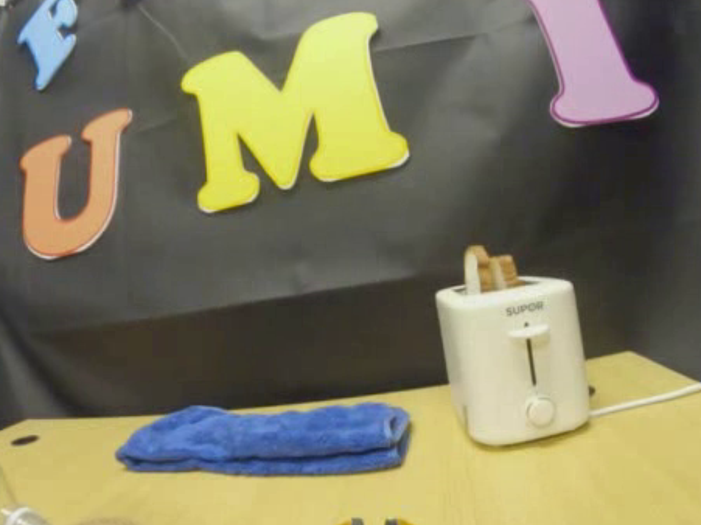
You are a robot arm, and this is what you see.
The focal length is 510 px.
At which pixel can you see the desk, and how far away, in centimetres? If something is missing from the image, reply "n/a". x=656, y=511, 24.0 cm
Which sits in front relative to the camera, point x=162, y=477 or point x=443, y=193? Point x=162, y=477.
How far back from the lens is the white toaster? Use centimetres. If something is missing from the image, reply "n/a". 42.4 cm.
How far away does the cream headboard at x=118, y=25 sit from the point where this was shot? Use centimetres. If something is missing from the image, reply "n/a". n/a
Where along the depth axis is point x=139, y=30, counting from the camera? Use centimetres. 90.6 cm.
